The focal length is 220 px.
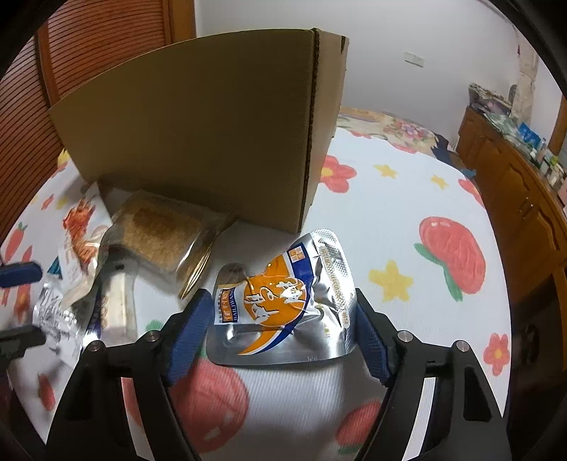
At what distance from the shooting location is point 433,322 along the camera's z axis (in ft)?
0.35

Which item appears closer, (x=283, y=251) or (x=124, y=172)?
(x=283, y=251)

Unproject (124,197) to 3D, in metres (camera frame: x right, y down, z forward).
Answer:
(-0.155, -0.038, 0.180)

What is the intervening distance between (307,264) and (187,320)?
0.203ft

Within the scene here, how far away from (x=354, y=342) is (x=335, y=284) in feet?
0.10

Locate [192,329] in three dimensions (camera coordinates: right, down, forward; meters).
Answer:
(-0.038, 0.042, 0.084)

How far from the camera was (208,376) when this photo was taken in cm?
9.4

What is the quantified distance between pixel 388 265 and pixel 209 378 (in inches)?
5.13

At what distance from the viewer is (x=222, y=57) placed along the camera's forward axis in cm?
6.7

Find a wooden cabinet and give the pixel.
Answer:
(514,199)

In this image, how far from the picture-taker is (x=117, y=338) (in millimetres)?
91

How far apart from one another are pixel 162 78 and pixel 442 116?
2175 millimetres

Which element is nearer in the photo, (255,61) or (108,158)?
(255,61)

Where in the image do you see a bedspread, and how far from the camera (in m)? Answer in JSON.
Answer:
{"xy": [390, 220], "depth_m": 0.158}

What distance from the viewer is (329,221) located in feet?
0.52

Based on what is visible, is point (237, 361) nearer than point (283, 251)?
Yes

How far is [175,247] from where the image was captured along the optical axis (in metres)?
0.12

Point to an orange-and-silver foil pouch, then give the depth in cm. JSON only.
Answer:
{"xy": [284, 287], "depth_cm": 10.0}

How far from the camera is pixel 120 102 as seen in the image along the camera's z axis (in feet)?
0.31

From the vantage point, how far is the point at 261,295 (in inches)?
3.93
